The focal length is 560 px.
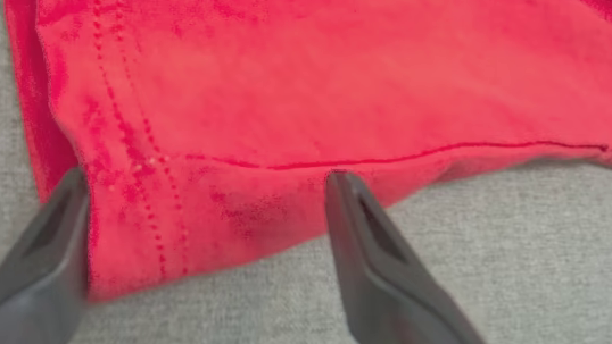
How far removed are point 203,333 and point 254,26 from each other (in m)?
0.073

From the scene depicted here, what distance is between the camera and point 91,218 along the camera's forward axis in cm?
9.3

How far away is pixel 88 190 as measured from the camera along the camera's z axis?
0.296ft

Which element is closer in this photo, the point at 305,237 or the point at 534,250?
the point at 305,237

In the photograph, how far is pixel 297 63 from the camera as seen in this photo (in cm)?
13.9

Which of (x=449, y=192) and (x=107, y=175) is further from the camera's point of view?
(x=449, y=192)

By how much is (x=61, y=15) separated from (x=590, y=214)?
0.184 m

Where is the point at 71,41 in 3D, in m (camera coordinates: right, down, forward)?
(-0.047, -0.026, 0.104)

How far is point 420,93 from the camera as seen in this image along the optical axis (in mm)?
159

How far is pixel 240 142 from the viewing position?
0.120 m

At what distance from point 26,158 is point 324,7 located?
0.087 meters

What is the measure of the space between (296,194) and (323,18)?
0.051m

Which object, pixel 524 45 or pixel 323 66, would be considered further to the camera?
pixel 524 45

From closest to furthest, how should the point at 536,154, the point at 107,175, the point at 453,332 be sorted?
the point at 453,332 < the point at 107,175 < the point at 536,154

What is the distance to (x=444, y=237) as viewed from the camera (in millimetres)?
162

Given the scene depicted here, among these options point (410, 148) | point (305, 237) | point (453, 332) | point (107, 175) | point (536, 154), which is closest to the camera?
point (453, 332)

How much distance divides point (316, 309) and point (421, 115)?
0.060m

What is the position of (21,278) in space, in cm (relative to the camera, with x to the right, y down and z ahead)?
(-3.9, 1.5, 7.1)

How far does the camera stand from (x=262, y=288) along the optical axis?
124 millimetres

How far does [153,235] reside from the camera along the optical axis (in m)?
0.102

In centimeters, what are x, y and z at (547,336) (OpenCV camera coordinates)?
(7.3, 5.0, 18.6)

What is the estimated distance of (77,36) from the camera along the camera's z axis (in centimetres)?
10.6

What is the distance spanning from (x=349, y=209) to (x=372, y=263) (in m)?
0.014
